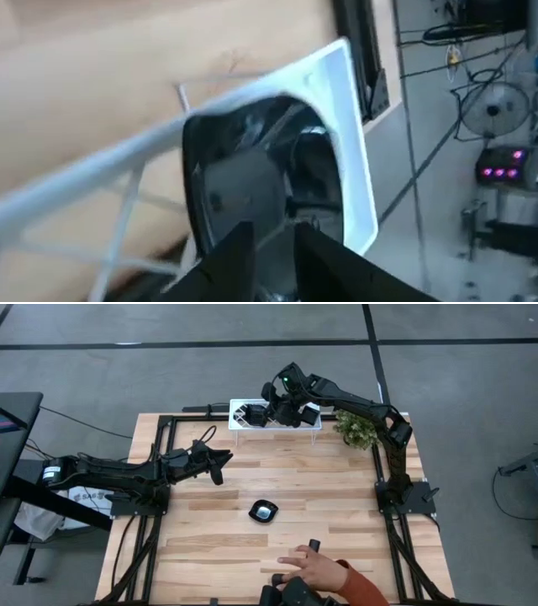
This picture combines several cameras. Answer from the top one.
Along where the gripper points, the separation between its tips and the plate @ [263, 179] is 0.043m.
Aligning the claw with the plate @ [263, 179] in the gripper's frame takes 0.001m left and 0.002m up.
